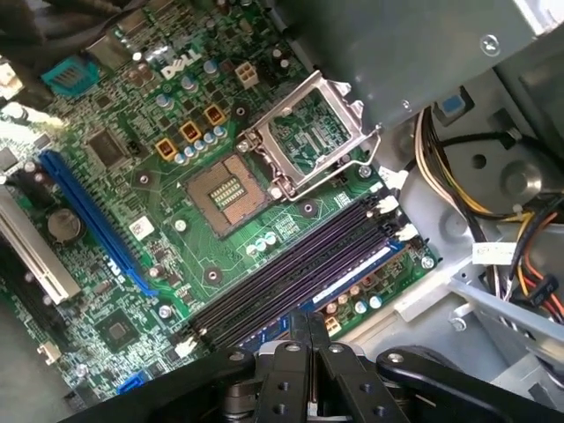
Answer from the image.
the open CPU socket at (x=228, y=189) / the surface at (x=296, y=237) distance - 2.1 inches
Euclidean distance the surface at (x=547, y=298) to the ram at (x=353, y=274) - 4.8 inches
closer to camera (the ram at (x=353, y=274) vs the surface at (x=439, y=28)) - The surface at (x=439, y=28)
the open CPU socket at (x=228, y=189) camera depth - 8.7 inches
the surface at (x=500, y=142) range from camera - 9.2 inches
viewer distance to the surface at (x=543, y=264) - 8.2 inches
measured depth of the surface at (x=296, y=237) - 8.9 inches
